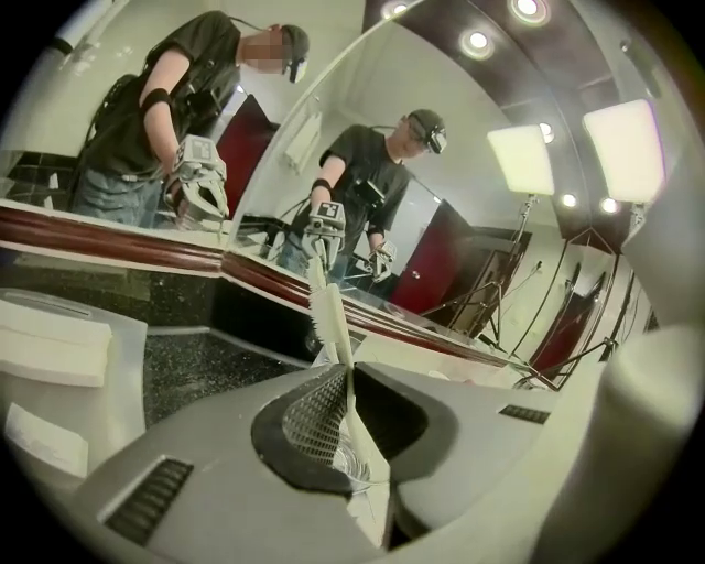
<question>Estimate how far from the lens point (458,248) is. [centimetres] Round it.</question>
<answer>I'd estimate 175 cm.</answer>
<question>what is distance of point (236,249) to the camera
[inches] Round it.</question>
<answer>Depth: 7 in.</answer>
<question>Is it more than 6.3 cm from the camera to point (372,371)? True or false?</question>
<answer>True</answer>
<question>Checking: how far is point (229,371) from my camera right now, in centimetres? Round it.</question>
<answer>Approximately 17 cm.</answer>
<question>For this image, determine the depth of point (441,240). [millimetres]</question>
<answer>Close to 1661 mm.</answer>
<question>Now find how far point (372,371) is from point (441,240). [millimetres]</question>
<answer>~1929 mm</answer>
